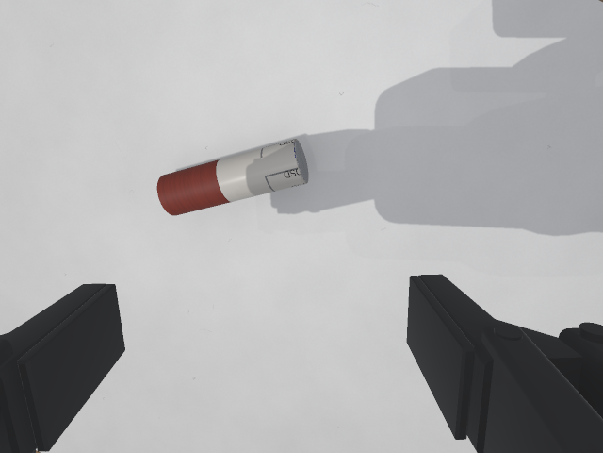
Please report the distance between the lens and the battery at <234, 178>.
Around 18.0 centimetres.
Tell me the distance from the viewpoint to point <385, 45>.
Estimated at 17.1 centimetres.
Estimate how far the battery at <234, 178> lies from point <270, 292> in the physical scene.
They're about 7.0 centimetres apart.
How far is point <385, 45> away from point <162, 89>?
It comes to 10.7 centimetres.
